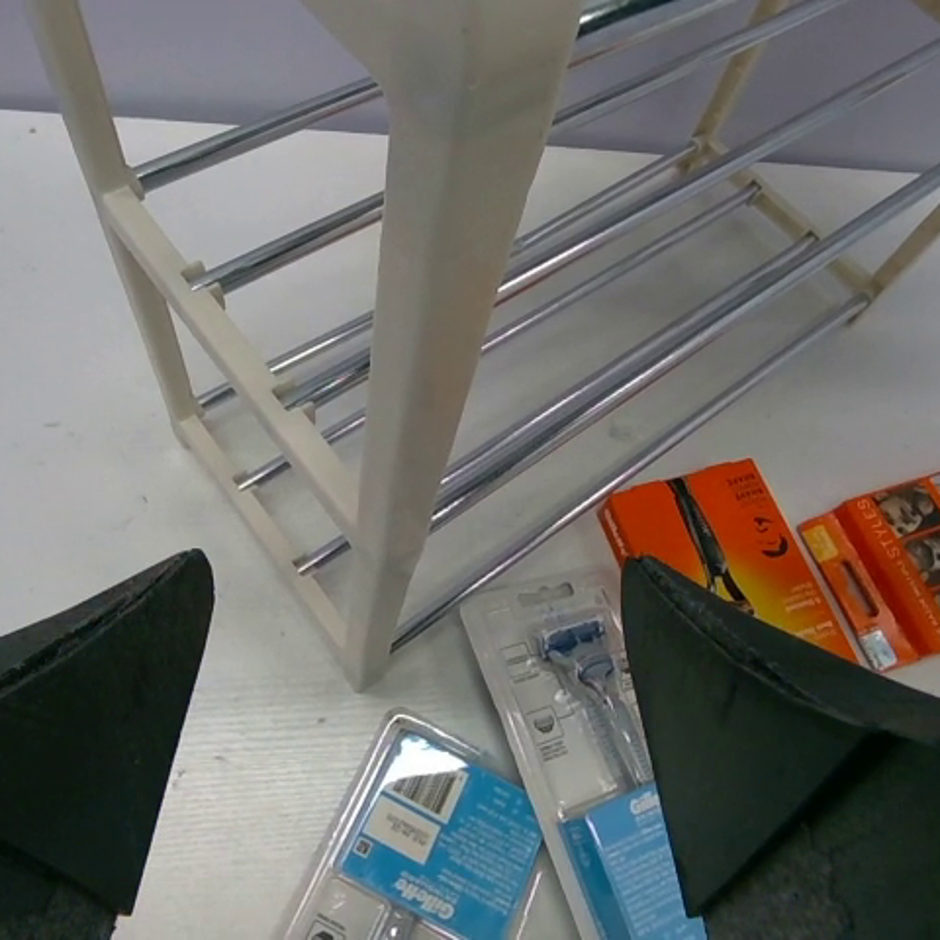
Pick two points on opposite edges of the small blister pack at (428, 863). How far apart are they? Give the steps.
True span ≈ 9.6 cm
Edge pixels: (336, 820), (525, 910)
Span in pixels = √((525 − 336)² + (910 − 820)²) = 209 px
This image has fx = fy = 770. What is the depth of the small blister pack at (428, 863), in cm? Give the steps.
Distance = focal length × true span ÷ span in pixels = 770 × 9.6 ÷ 209 = 35.4 cm
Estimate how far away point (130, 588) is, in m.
0.119
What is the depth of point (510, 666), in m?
0.391
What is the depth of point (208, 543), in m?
0.423
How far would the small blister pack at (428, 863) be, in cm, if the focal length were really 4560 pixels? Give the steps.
Distance = focal length × true span ÷ span in pixels = 4560 × 9.6 ÷ 209 = 209.5 cm
